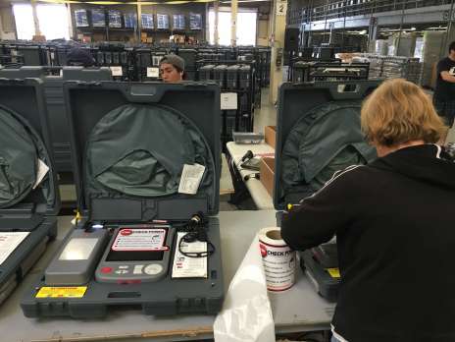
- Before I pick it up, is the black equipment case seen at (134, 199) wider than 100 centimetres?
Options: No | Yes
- No
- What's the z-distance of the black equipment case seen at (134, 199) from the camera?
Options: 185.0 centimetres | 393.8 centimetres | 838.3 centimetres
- 185.0 centimetres
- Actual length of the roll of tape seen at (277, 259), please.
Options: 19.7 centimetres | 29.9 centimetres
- 19.7 centimetres
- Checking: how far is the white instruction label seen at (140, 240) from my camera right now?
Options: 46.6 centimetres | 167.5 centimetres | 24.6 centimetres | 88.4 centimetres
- 167.5 centimetres
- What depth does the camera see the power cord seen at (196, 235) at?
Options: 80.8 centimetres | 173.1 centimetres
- 173.1 centimetres
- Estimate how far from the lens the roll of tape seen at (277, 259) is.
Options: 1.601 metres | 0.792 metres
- 1.601 metres
